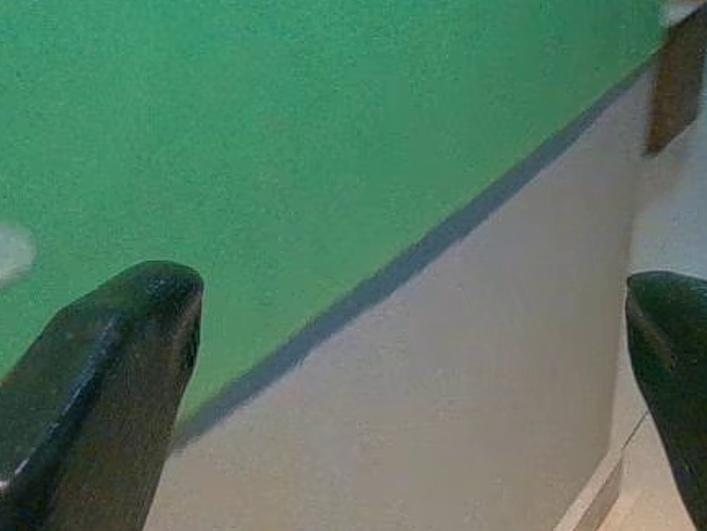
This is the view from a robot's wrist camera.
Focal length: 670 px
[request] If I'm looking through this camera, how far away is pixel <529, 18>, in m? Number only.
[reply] 0.377
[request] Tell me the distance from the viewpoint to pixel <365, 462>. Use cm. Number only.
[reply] 41.3
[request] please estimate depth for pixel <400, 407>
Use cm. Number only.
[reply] 42.2
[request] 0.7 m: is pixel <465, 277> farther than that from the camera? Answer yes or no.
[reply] No.
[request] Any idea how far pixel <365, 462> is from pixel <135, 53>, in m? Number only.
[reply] 0.285
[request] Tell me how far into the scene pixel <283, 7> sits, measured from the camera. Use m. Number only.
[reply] 0.252
